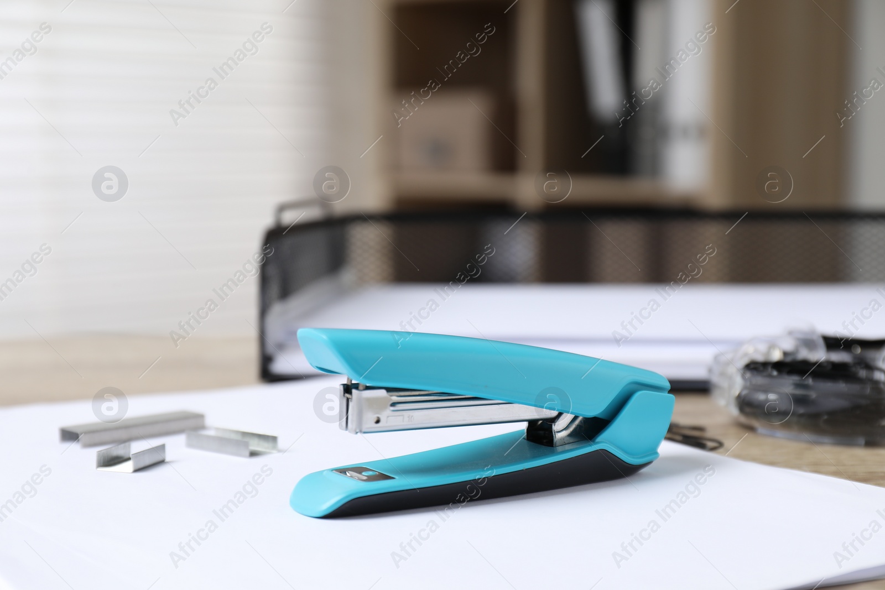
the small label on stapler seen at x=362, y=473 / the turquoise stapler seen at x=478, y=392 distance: 4.8 cm.
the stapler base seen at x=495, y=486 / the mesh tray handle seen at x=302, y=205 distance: 31.2 cm.
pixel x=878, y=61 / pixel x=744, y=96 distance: 10.5 cm.
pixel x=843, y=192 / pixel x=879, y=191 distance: 3.0 cm.
